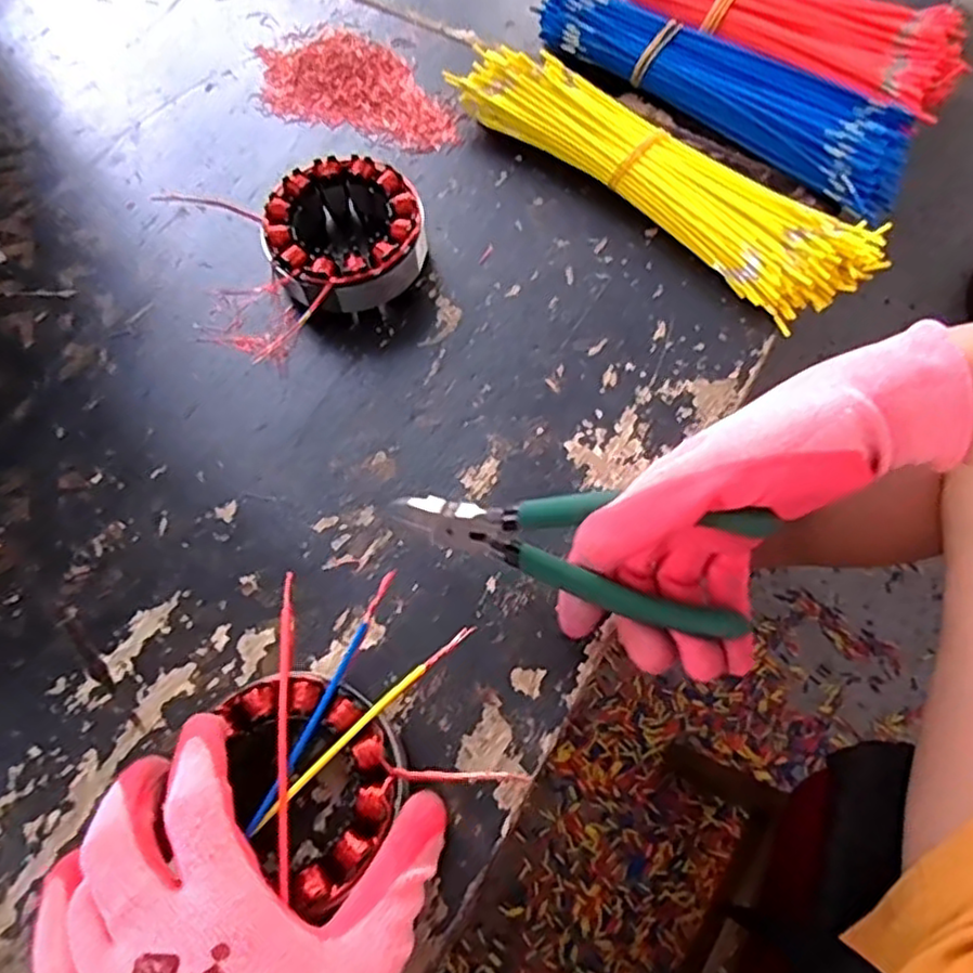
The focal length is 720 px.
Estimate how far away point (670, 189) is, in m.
0.413
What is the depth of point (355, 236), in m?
0.390
